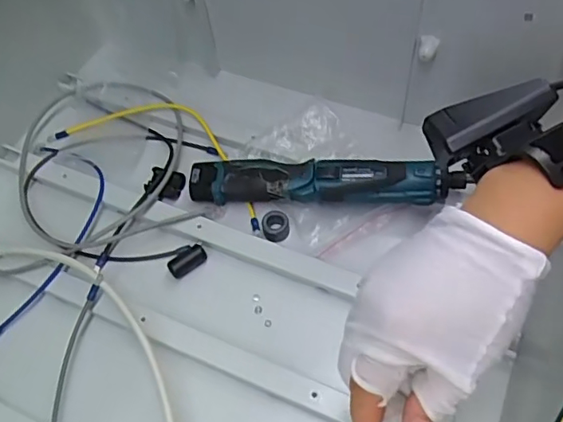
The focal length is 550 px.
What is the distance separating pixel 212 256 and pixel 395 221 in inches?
7.67

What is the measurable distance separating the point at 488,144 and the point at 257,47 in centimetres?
42.3

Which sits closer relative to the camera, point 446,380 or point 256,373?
point 446,380

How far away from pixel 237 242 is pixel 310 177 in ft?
0.34

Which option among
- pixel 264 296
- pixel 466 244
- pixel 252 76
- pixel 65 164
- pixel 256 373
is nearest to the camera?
pixel 466 244

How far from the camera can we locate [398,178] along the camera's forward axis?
1.799 feet

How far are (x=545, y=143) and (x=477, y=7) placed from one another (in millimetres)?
273

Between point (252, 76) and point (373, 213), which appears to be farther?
point (252, 76)

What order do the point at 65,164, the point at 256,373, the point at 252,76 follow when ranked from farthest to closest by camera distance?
the point at 252,76, the point at 65,164, the point at 256,373

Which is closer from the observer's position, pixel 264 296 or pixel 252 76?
pixel 264 296

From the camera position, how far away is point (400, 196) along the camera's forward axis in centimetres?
55.2

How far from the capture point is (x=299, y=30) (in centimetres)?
61.3

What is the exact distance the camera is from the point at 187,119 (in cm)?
67.4

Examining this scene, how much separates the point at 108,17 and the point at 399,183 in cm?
46.7

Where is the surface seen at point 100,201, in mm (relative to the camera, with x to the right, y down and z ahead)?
(-204, -10, 617)

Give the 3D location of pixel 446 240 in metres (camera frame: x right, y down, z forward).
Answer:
(0.083, 0.015, 0.274)

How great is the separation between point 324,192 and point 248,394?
0.21 m

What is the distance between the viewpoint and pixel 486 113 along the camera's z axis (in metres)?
0.31

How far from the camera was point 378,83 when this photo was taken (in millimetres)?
629

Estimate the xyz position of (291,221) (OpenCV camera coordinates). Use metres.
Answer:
(0.011, 0.011, 0.582)

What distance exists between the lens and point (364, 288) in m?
0.29

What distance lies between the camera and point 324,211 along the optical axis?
578 millimetres

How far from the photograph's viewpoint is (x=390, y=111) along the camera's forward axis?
2.176 feet
